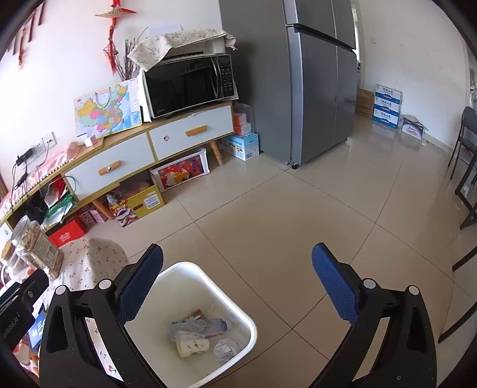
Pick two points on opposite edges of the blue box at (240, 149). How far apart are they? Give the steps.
Actual span ≈ 15.9 cm
Endpoints: (239, 135), (241, 159)
Span in the image = sqrt((241 - 239)^2 + (159 - 135)^2) = 24 px
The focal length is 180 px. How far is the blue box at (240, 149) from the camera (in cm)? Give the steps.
Distance = focal length * actual span / span in the image = 180 * 15.9 / 24 = 119.2 cm
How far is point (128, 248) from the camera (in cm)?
69.8
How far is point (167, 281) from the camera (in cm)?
32.8
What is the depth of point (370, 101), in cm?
180.9
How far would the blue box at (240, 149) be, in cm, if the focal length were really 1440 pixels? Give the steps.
Distance = focal length * actual span / span in the image = 1440 * 15.9 / 24 = 954.0 cm
